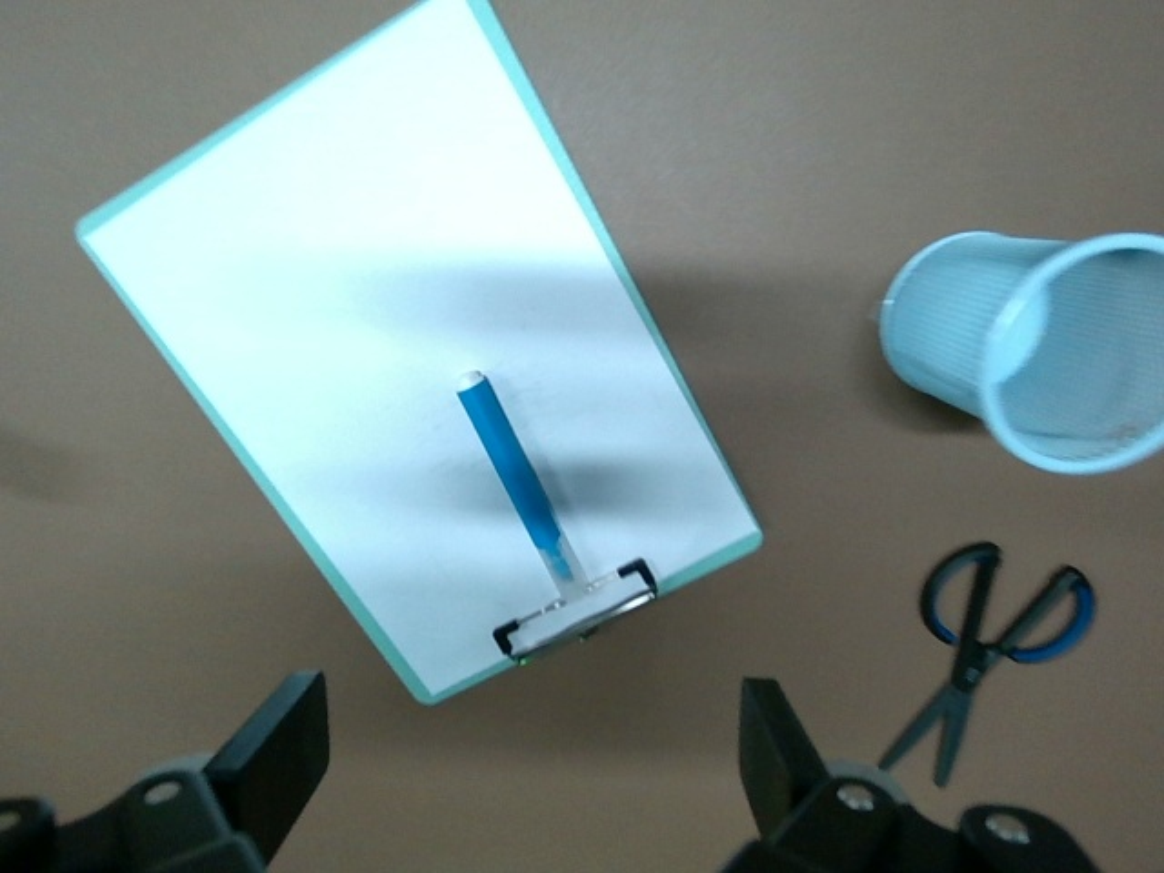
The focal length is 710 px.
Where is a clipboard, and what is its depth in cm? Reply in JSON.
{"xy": [390, 231], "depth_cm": 33.4}
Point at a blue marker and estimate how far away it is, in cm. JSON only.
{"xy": [475, 391], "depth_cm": 34.3}
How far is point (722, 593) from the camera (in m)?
0.40
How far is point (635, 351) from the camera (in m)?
0.35
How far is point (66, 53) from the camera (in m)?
0.31
